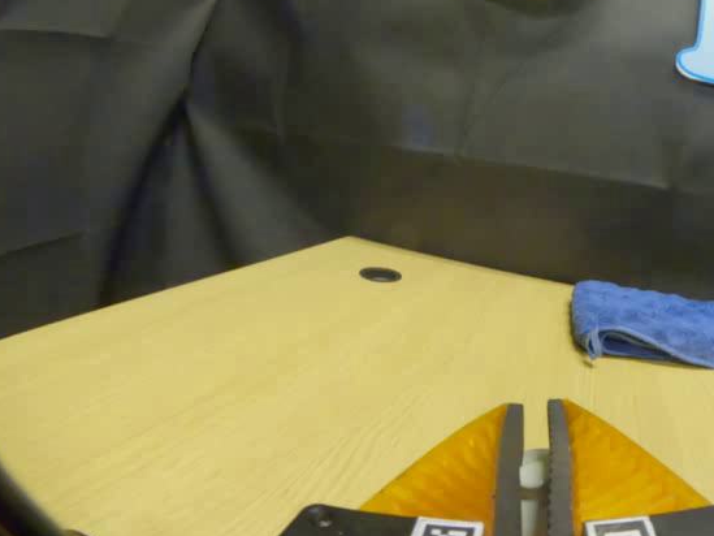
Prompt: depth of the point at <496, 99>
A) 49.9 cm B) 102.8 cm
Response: A

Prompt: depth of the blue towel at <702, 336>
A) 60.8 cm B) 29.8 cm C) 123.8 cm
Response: B

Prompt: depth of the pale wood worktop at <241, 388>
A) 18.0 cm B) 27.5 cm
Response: B

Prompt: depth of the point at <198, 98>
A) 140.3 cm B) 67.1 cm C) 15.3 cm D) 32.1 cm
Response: B

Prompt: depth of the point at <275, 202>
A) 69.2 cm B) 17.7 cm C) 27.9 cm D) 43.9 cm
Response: A

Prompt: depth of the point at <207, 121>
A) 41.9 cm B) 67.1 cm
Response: B

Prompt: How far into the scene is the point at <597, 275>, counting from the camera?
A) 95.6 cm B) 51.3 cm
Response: B

